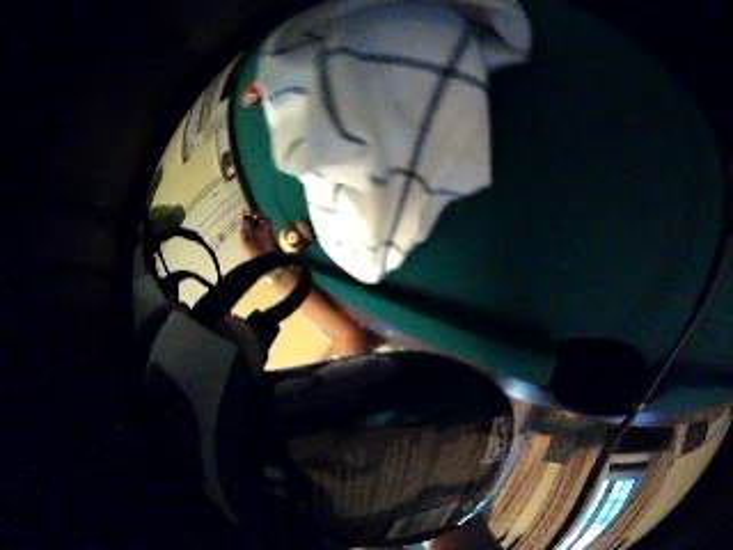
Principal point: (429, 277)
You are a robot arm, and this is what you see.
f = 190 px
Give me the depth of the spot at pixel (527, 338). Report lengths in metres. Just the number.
0.155
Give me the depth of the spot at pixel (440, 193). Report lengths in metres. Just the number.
0.111
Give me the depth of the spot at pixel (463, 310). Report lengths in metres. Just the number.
0.192
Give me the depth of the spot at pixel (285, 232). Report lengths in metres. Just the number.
0.261
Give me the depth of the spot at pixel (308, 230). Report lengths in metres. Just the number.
0.270
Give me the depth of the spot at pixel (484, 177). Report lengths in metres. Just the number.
0.096
